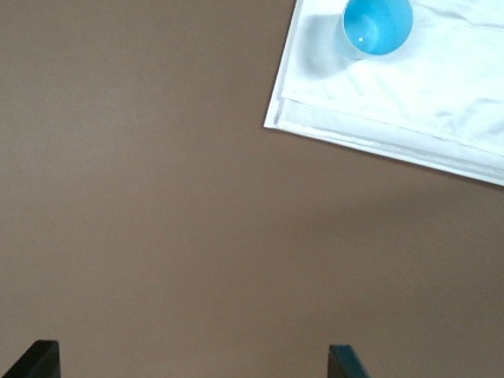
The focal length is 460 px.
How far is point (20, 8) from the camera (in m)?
0.566
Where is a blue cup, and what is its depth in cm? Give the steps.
Pixel: (378, 14)
Edges: (348, 5), (408, 35)
Apparent size = sqrt((408 - 348)**2 + (35 - 5)**2) = 67 px
Actual size ~ 7.3 cm
Depth = focal length * actual size / apparent size = 460 * 7.3 / 67 = 50.1 cm
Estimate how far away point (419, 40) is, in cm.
56.6
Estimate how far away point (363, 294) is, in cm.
61.1
